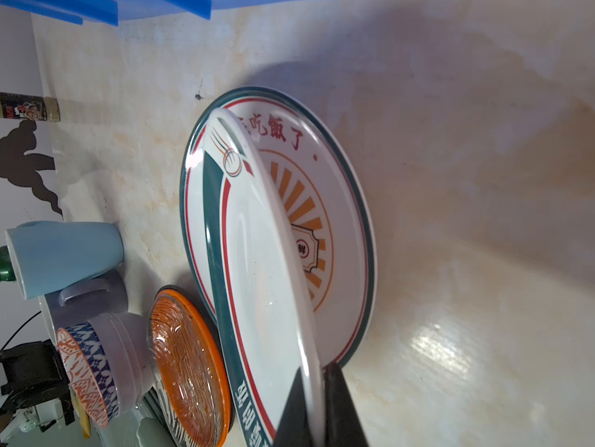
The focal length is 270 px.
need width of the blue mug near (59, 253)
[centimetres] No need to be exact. A gripper closing on the blue mug near (59, 253) needs an opening of about 8 centimetres.
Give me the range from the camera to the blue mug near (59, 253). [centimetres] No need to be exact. Measured from the camera, the blue mug near (59, 253) is 33 centimetres away.
